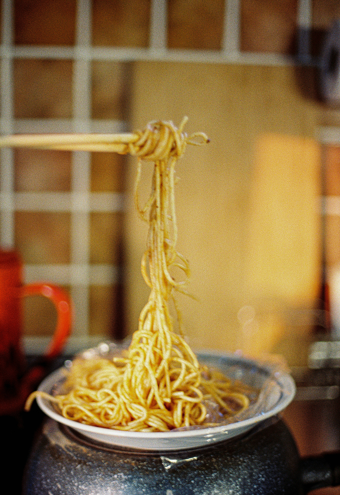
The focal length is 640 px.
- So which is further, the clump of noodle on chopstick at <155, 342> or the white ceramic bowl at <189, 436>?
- the clump of noodle on chopstick
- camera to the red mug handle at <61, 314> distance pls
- 67.2 centimetres
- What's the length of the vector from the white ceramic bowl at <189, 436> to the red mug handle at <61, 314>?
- 25.8 centimetres
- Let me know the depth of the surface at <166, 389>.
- 53.7 centimetres
